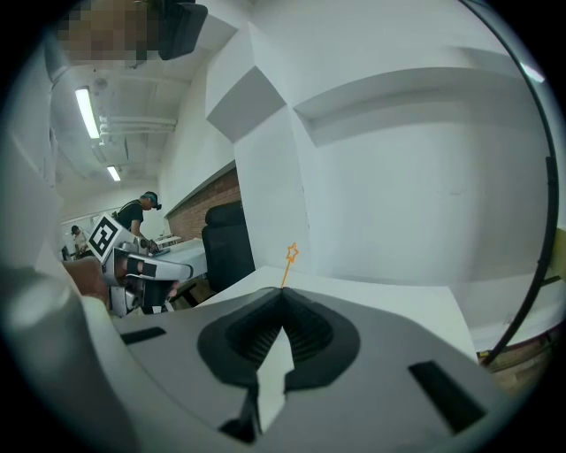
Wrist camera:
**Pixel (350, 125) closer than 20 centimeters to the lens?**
No

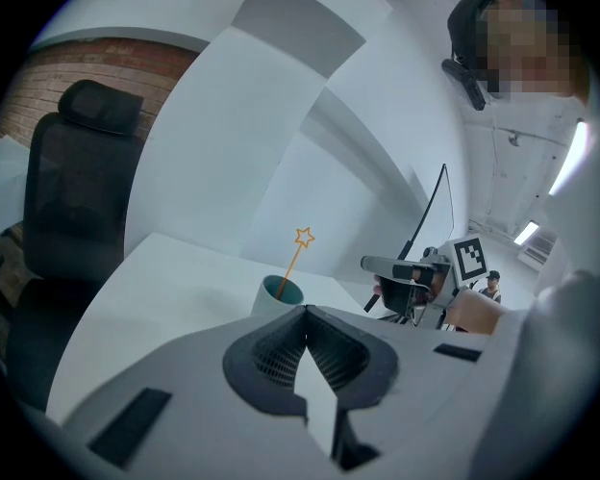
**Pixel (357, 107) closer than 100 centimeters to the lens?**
Yes

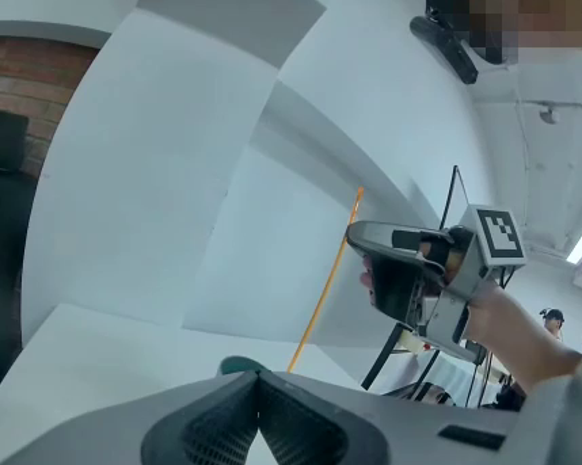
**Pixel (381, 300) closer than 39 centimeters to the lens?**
Yes

